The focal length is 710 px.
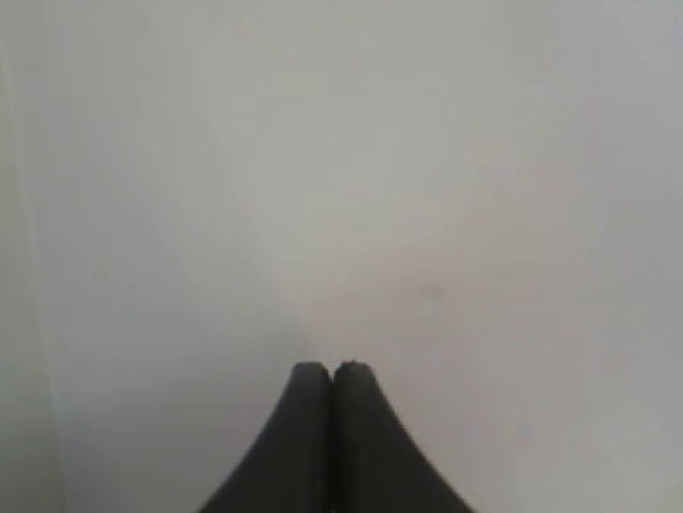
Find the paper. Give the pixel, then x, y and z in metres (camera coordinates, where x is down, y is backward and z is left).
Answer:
(369, 171), at (-0.021, -0.175, -0.007)

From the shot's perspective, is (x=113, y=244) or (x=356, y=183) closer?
(x=113, y=244)

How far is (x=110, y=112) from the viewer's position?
134 mm

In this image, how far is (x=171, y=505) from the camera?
0.129m

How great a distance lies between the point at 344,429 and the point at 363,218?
8.3cm

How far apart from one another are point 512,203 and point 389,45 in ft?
0.196

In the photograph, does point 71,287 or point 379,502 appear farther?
point 71,287

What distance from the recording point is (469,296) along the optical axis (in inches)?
7.54

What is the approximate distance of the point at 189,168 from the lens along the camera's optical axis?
0.467ft

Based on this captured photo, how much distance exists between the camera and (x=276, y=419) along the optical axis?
3.79 inches

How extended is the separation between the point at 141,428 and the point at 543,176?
0.148m

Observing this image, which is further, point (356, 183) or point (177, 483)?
point (356, 183)

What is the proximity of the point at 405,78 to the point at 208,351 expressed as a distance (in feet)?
0.308

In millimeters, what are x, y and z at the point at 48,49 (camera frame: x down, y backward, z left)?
(-38, -128, 53)

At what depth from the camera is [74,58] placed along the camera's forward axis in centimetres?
13.1

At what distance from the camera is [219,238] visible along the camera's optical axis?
14.4cm

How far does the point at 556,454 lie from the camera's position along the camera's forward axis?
203 millimetres

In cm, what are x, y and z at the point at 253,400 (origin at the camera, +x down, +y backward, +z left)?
(2.9, -14.3, 1.8)
